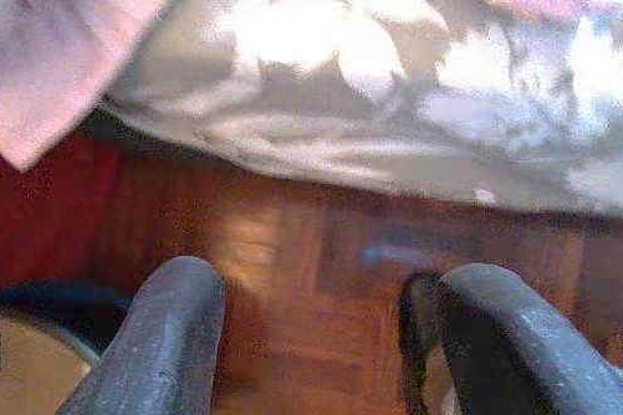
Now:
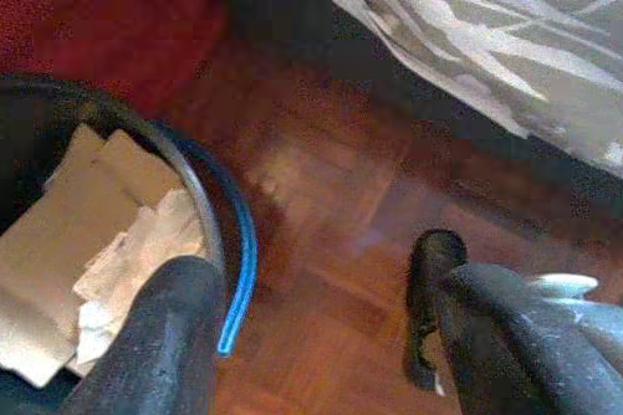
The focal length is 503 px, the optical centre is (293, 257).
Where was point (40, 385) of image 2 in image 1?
out of view
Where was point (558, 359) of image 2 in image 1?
on the gripper
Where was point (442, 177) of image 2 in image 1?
[372, 223]
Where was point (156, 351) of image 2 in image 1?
on the gripper
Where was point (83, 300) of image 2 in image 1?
out of view
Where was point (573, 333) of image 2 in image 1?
on the gripper
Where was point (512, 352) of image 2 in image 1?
on the gripper
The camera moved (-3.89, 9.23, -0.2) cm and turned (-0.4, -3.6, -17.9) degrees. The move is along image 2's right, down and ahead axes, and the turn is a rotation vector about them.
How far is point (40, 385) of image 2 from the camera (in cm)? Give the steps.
In image 1: out of view, so can't triangulate
Depth by eye ≈ 49.1 cm
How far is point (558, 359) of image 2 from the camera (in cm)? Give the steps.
In image 1: it moves with the camera, so can't triangulate
Depth by eye ≈ 6.4 cm
